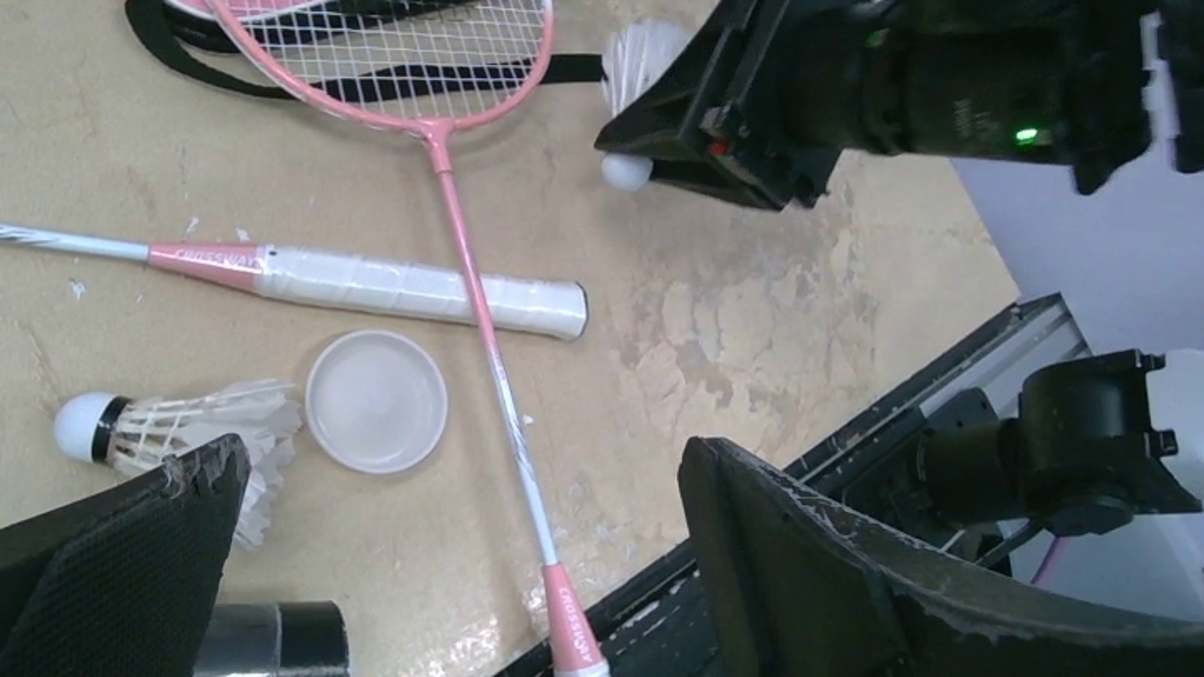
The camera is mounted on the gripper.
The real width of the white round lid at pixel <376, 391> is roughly 6 centimetres.
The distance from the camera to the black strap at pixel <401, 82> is 39 centimetres.
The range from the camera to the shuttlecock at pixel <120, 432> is 26 centimetres.
